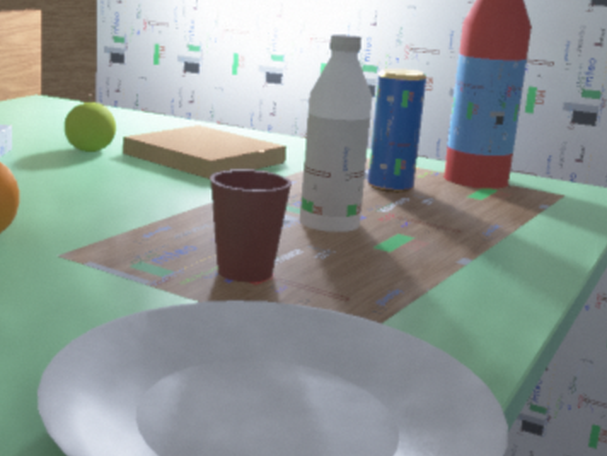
Query: what's the real distance the can at 396,130 to the bottle at 490,72
Result: about 13.1 centimetres
Query: what's the real distance point 52,388 to point 167,101
Result: about 116.6 centimetres
Query: what's the real distance point 263,210 to point 91,419
Result: about 27.4 centimetres
Query: what's the real distance point 208,210 to point 319,364
Result: about 36.3 centimetres
Query: Need the farther of point 319,364 and the bottle at 490,72 from the camera.
Result: the bottle at 490,72
